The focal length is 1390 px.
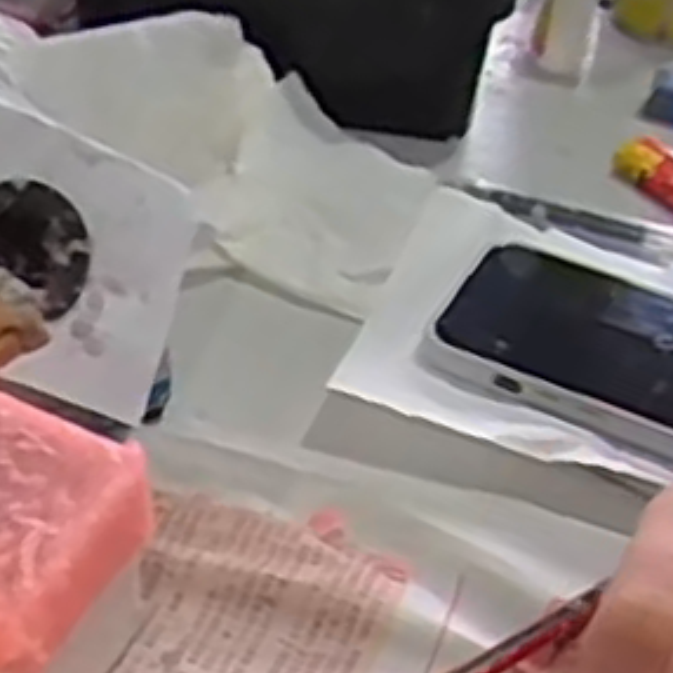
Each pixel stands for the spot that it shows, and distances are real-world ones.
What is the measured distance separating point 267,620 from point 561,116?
1.142 ft

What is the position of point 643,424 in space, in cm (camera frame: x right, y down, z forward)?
(9.6, 2.8, 43.9)

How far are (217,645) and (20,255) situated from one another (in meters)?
0.13

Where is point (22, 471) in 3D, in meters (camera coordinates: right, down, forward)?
(-0.073, 0.031, 0.320)

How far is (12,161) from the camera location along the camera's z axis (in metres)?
0.38

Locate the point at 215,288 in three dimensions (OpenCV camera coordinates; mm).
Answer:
(-44, -17, 507)

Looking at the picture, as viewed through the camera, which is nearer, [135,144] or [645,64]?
[135,144]

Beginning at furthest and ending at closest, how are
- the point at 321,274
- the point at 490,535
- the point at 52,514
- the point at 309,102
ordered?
the point at 309,102, the point at 321,274, the point at 490,535, the point at 52,514

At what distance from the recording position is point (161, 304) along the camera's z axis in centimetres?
41.4

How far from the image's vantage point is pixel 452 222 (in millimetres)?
524

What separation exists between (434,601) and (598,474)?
0.237ft

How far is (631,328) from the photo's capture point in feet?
1.58

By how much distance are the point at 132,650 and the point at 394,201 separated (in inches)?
9.35

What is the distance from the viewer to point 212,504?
0.40 meters

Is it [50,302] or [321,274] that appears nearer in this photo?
[50,302]

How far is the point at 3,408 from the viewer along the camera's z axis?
333 mm

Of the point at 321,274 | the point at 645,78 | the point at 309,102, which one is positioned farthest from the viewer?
the point at 645,78

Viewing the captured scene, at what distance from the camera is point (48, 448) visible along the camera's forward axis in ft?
1.08

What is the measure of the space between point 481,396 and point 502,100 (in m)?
0.24

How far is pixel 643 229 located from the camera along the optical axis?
0.55m

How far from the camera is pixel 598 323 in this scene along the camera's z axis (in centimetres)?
47.8

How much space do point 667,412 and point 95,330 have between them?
0.18 metres

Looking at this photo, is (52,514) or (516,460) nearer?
(52,514)
